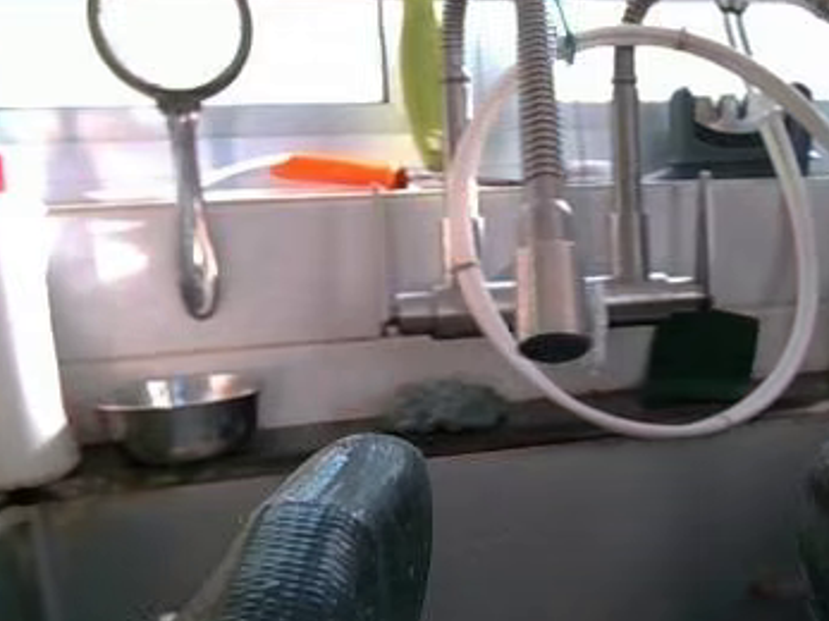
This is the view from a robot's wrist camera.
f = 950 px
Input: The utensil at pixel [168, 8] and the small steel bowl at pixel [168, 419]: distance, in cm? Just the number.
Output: 21.2
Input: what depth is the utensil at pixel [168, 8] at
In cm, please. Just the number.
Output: 48.5
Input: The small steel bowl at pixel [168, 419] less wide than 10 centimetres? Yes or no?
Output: Yes.
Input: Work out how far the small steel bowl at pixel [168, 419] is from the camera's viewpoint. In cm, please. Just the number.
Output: 45.6
